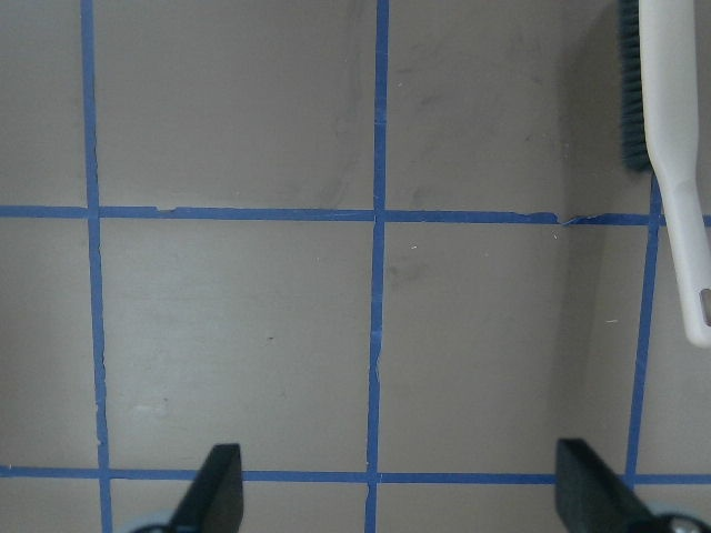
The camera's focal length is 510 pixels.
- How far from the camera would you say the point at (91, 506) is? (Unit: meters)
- About 0.476 m.
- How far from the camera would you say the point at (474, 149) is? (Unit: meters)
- About 0.436 m.
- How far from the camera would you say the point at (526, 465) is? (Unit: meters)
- About 0.473 m.
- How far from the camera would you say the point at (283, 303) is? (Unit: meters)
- About 0.452 m.
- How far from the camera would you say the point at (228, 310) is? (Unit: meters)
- About 0.453 m.
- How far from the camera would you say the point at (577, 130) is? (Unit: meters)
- About 0.434 m.
